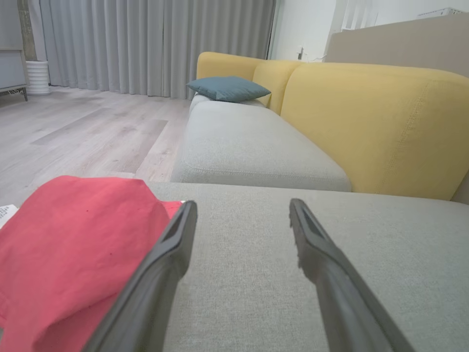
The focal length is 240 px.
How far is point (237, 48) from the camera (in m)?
3.415
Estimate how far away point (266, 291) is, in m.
0.276
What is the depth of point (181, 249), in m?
0.081
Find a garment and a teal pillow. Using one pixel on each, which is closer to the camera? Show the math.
Garment: at (56, 244), depth: about 19.4 cm
Teal pillow: at (227, 88), depth: about 169.2 cm
Depths: 19.4 < 169.2
Closer: garment
